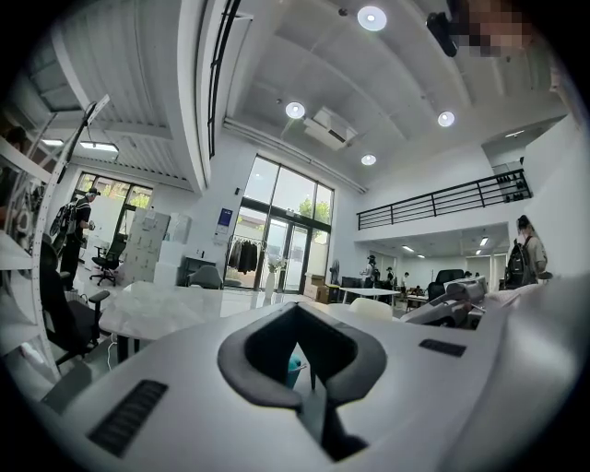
Query: Point column 274, row 119 from point column 295, row 116, distance? Use feet. A rough figure will do. Spell it out.
Result: four feet
Query: Work out how far point column 395, row 269 is from the camera's viewpoint. Use feet. A rough figure will do. Spell it out.
Result: twenty-one feet
Query: Along the viewing direction, how far away is point column 274, row 119? Use feet. A rough figure will do. Spell it out.
Result: thirteen feet
Query: Judging by depth only, is point column 295, row 116 nearer to the viewer than point column 371, row 130? Yes or no?
Result: yes
